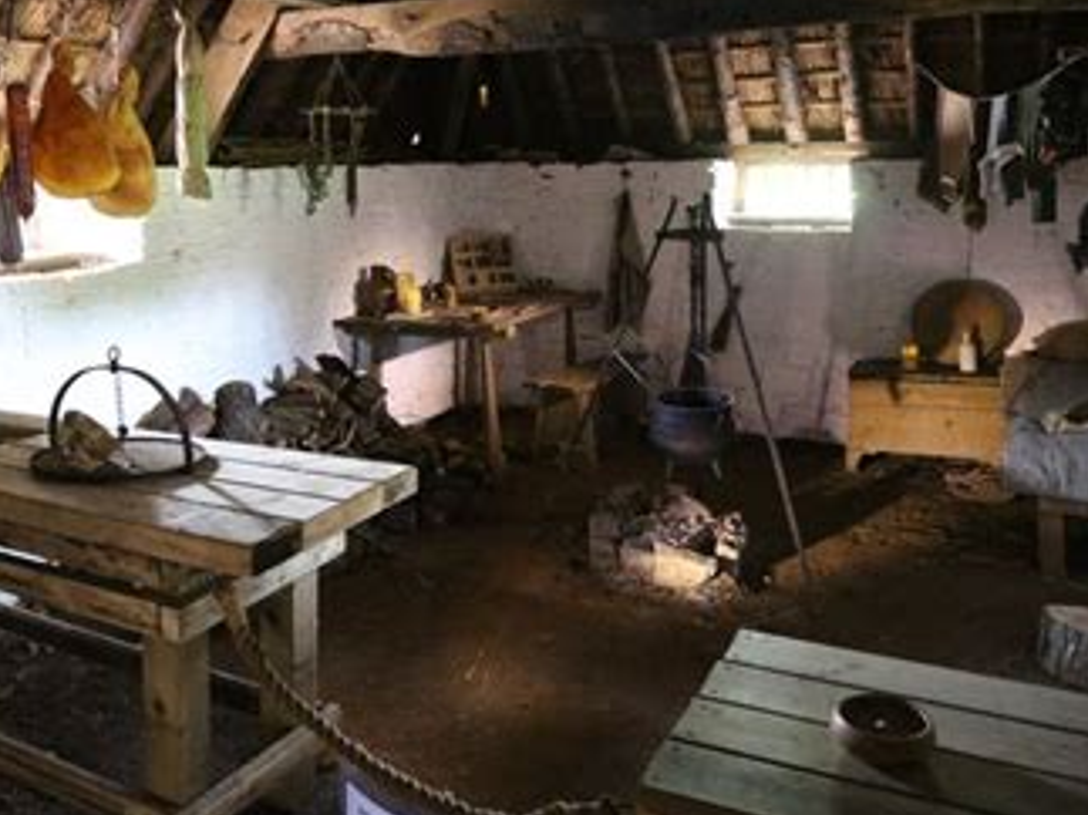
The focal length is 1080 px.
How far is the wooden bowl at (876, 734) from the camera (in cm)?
198.9
